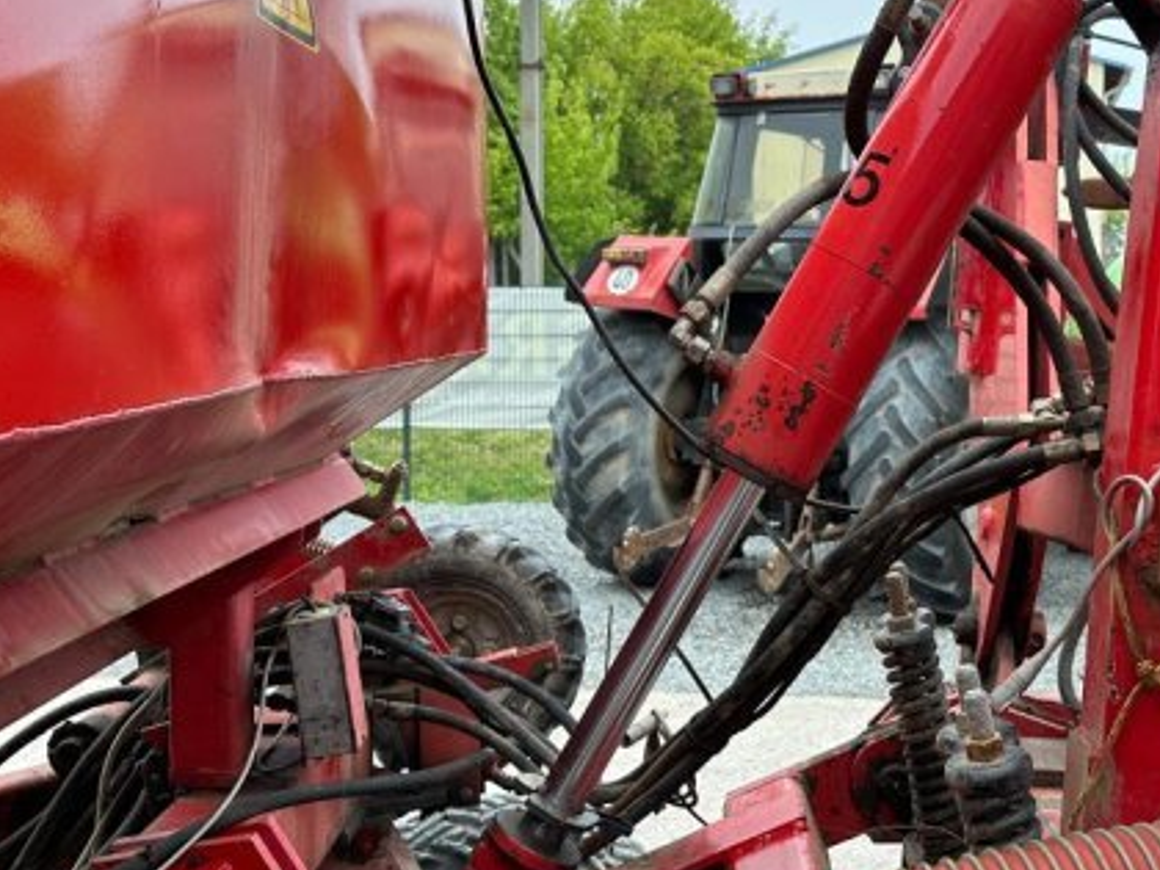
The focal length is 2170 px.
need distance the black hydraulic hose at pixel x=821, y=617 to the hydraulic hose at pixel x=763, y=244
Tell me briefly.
roughly 0.38 metres

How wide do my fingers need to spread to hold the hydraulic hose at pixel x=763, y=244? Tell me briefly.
Around 0.02 metres across.

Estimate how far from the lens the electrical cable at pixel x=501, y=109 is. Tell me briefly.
Around 2.24 metres.

